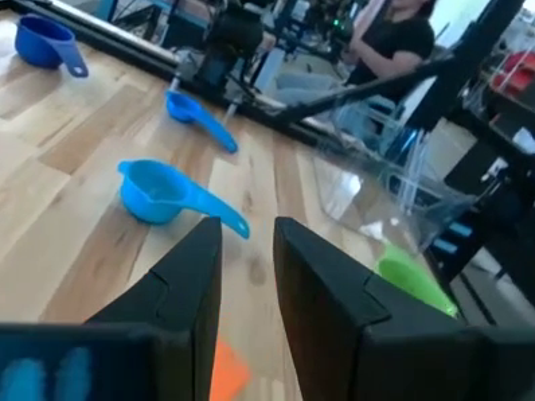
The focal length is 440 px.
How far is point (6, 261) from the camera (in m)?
0.304
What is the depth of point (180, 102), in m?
0.643
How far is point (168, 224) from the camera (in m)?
0.418
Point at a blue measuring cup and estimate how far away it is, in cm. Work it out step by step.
Pixel: (46, 46)
Edge pixels: (16, 35), (79, 52)
Apparent size = sqrt((79 - 16)^2 + (52 - 35)^2) = 65 px
Actual size: about 8.7 cm
Depth = focal length * actual size / apparent size = 440 * 8.7 / 65 = 58.9 cm
